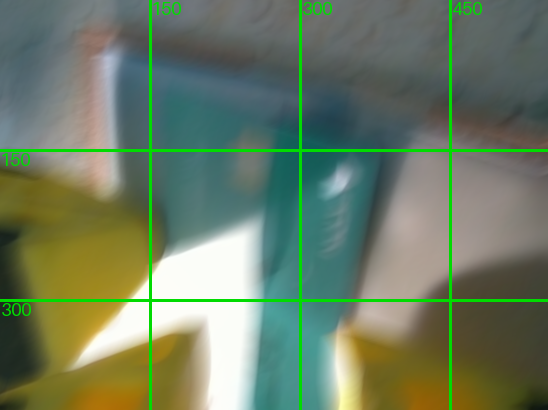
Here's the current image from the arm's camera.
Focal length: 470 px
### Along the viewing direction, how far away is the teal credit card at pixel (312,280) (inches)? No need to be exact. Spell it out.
four inches

